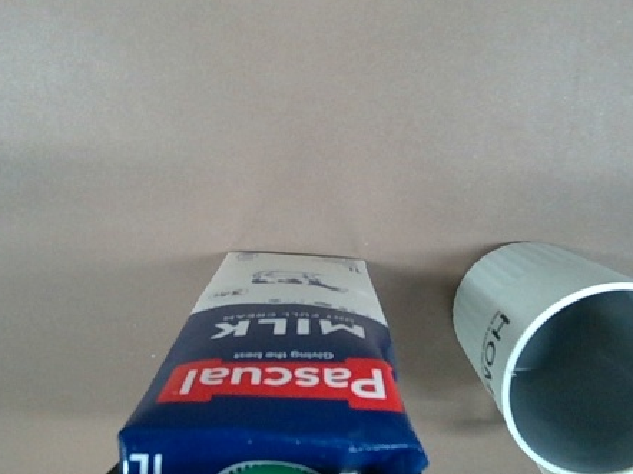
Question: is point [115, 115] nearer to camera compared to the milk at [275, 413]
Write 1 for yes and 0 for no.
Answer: 0

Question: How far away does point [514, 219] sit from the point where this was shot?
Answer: 29.7 centimetres

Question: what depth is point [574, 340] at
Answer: 29.6 centimetres

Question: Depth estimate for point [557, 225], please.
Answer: 29.7 centimetres

